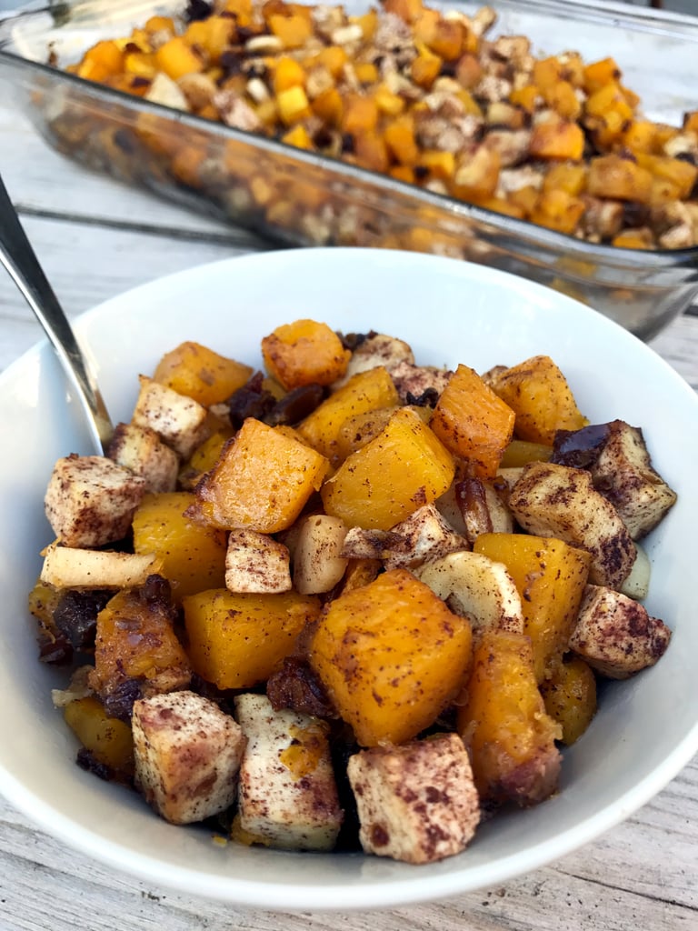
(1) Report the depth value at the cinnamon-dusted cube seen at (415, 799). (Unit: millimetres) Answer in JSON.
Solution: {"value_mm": 219}
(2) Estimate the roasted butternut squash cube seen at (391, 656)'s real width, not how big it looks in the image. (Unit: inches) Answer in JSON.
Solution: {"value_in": 1.1}
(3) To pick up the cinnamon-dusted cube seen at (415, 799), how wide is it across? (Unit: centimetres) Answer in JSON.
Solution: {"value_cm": 2.2}
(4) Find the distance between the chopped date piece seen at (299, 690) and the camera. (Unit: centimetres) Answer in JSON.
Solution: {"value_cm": 24.1}
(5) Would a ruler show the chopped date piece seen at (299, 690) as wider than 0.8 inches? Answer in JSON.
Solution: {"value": false}
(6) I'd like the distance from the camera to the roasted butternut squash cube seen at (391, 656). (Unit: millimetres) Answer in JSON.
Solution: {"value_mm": 230}
